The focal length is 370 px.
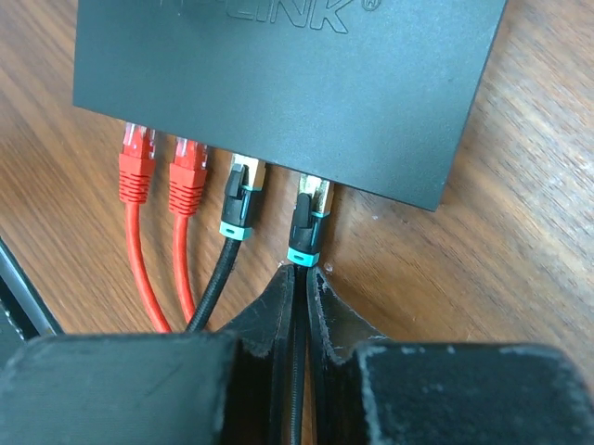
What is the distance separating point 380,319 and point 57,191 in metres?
0.194

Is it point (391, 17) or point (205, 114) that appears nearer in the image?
point (391, 17)

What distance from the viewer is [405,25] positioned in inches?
4.08

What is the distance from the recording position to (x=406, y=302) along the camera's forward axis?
0.459ft

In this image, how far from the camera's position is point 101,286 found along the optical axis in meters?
0.208

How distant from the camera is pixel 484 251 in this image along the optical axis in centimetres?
12.6

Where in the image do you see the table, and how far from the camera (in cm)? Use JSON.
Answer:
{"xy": [529, 260], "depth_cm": 12.1}

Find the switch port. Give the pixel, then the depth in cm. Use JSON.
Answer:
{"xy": [318, 172], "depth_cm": 11.9}

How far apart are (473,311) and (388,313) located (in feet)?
0.101

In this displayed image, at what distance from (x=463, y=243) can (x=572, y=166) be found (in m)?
0.040

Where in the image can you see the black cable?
[297,356]

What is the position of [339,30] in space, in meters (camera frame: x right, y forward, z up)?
(0.011, 0.110, 0.060)

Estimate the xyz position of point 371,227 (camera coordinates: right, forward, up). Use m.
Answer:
(0.026, 0.140, 0.000)

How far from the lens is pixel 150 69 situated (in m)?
0.134

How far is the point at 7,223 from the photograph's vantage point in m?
0.235

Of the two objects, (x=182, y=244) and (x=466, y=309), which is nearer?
(x=466, y=309)

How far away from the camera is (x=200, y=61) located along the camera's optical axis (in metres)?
0.127

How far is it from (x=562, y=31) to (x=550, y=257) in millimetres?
69

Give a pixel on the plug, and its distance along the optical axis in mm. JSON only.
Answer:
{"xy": [308, 218], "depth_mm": 132}

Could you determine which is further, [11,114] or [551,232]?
[11,114]

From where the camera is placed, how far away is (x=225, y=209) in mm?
144
